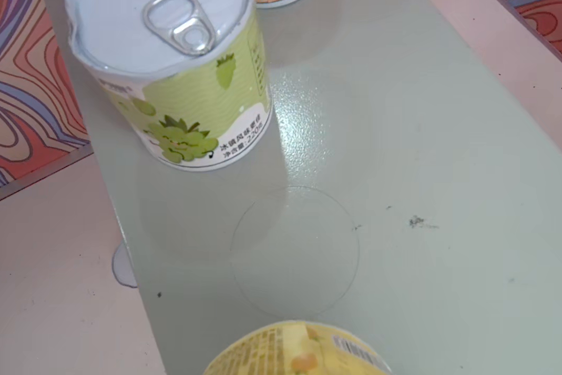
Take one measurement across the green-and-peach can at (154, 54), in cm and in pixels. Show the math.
Physical span ≈ 6.7 cm
Endpoints: (85, 65), (261, 37)
Span in pixels = sqrt((261 - 85)^2 + (65 - 37)^2) = 178 px
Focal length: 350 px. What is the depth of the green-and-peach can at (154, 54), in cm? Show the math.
Distance from the camera = focal length * physical span / span in pixels = 350 * 6.7 / 178 = 13.2 cm
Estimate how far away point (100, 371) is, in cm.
48.6
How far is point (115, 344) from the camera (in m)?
0.496
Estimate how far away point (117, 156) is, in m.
0.187
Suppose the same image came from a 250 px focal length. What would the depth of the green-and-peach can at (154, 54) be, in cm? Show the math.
Distance from the camera = focal length * physical span / span in pixels = 250 * 6.7 / 178 = 9.4 cm
